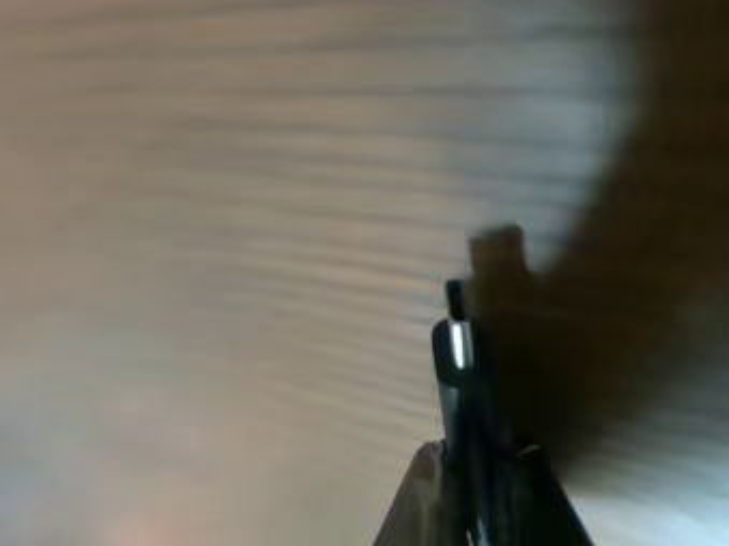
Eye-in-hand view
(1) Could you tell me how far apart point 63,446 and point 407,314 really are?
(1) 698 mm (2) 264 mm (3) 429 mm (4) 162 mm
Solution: 4
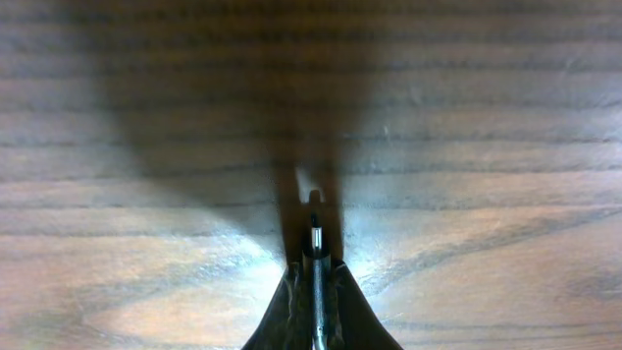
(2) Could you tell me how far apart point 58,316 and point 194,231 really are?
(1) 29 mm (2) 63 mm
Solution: 2
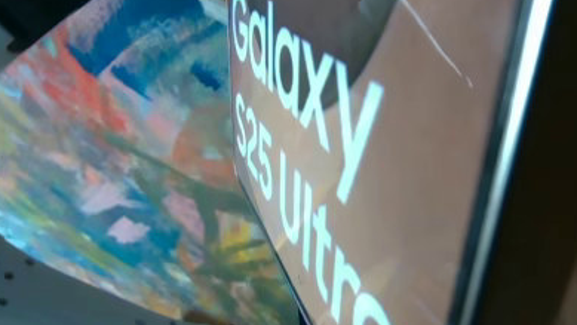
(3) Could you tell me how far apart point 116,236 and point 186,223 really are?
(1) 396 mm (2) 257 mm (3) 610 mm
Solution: 2
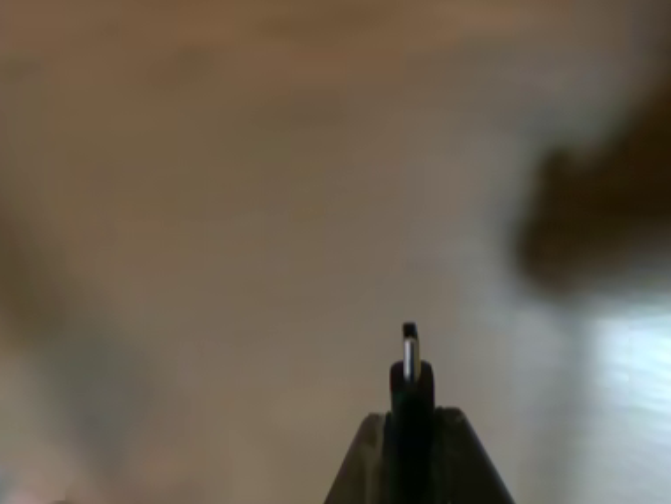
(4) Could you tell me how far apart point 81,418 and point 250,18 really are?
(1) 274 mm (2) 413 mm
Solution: 1
